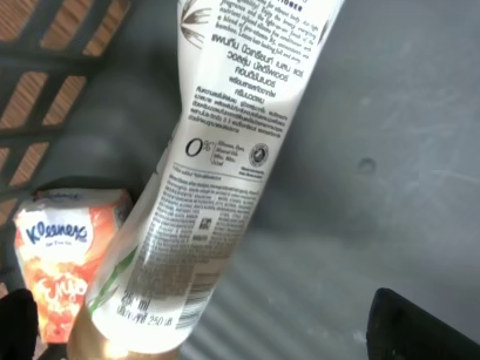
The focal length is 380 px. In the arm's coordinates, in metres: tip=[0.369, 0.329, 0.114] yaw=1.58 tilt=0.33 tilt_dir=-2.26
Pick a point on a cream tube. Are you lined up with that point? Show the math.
Cream tube: at (257, 8)
Where the gripper would land: (225, 241)
Gap right in the picture ≈ 0.009 m
Gap up in the picture ≈ 0.077 m
Picture right, in the arm's axes = (cos(yaw), sin(yaw)) = (cos(1.58), sin(1.58)) = (-0.009, 1.000)
Picture up, in the arm's axes = (-sin(yaw), cos(yaw)) = (-1.000, -0.009)
Move = gap right × picture right + gap up × picture up = 0.009 × (-0.009, 1.000) + 0.077 × (-1.000, -0.009) = (-0.077, 0.008) m
Target = tip + move = (0.369, 0.329) + (-0.077, 0.008) = (0.292, 0.337) m
Distance to move = √((-0.077)² + 0.008²) = 0.077 m
Lined up (within 0.02 m)? 0.077 ≥ 0.02, so no
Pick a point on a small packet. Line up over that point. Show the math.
Small packet: at (69, 221)
Where the gripper would land: (225, 241)
Gap right in the picture ≈ -0.077 m
Gap up in the picture ≈ -0.008 m (as if seen from straight overhead; perspective puts the point's pixel above the landing spot)
Picture right, in the arm's axes = (cos(yaw), sin(yaw)) = (cos(1.58), sin(1.58)) = (-0.009, 1.000)
Picture up, in the arm's axes = (-sin(yaw), cos(yaw)) = (-1.000, -0.009)
Move = gap right × picture right + gap up × picture up = -0.077 × (-0.009, 1.000) + (-0.008) × (-1.000, -0.009) = (0.009, -0.077) m
Target = tip + move = (0.369, 0.329) + (0.009, -0.077) = (0.378, 0.252) m
Distance to move = √(0.009² + (-0.077)²) = 0.078 m
Lined up to begin with (within 0.02 m)? 0.078 ≥ 0.02, so no
